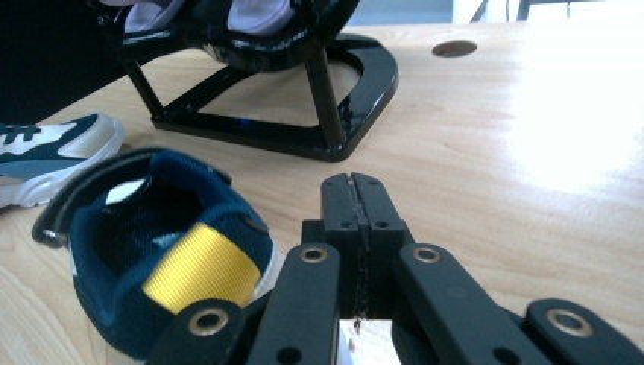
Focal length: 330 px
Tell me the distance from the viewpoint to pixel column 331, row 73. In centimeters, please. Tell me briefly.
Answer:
Depth: 40.8 centimetres.
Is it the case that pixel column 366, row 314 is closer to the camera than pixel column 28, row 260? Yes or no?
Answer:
yes
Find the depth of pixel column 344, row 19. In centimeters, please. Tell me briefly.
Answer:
Roughly 21.7 centimetres.
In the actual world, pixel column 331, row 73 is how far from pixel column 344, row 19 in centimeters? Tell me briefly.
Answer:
It comes to 19.4 centimetres.
